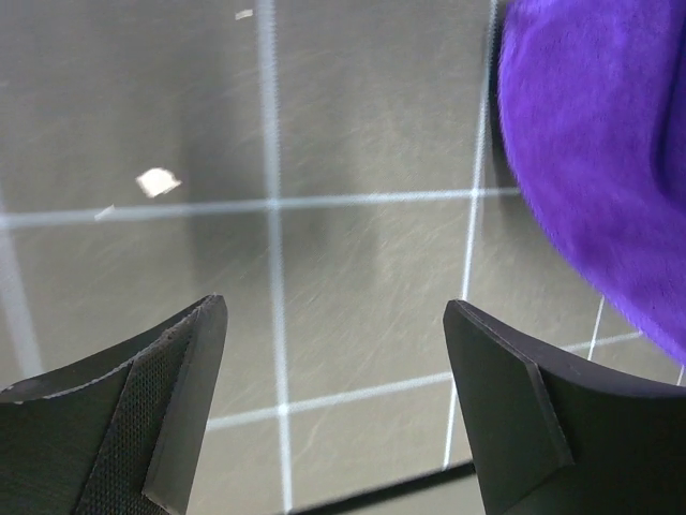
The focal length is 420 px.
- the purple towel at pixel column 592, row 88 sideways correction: right by 123mm
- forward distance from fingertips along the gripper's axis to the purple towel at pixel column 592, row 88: 107mm
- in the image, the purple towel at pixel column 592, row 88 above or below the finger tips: above
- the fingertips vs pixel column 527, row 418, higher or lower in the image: higher
